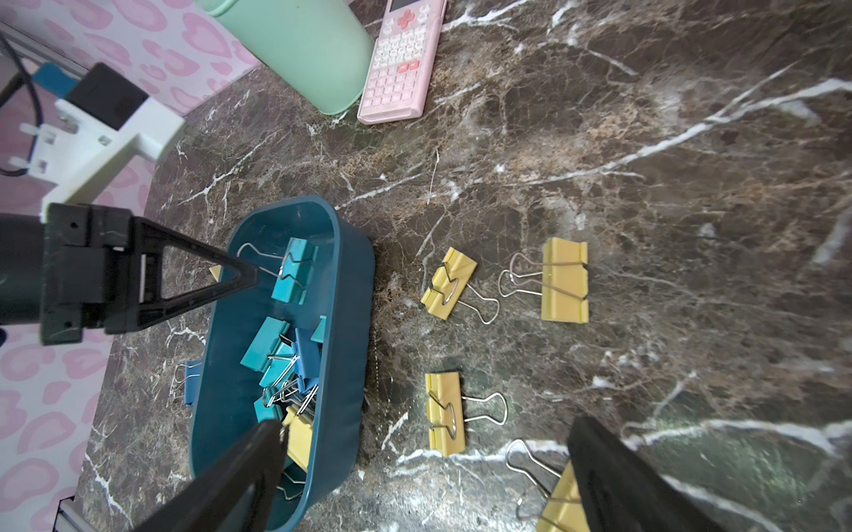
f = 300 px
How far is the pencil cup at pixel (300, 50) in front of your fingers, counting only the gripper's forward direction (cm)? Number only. 29.6
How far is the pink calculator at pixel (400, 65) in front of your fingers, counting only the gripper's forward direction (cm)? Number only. 30.2
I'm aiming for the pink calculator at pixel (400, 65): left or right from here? left
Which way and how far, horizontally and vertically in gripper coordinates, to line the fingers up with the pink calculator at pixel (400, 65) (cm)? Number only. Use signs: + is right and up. -2.6, 12.5
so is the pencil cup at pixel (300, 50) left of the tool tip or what yes
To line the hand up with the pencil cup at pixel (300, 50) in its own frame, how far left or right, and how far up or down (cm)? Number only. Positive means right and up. -12.7, 13.6
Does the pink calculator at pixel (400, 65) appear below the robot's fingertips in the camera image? no
